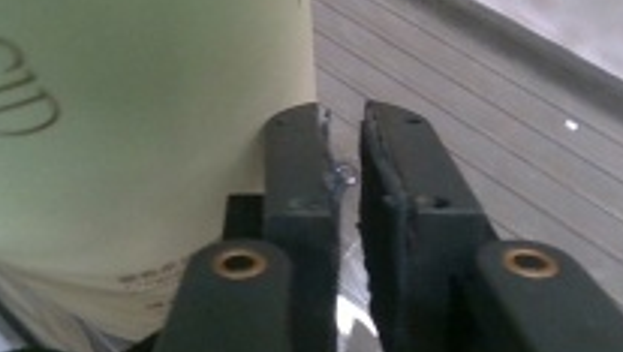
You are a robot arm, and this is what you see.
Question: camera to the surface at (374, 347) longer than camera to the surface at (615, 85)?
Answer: no

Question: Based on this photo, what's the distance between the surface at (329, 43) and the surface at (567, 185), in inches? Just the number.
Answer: 3.2

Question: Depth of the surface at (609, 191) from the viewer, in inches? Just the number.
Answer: 7.1

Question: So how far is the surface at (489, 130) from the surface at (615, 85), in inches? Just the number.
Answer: 1.6

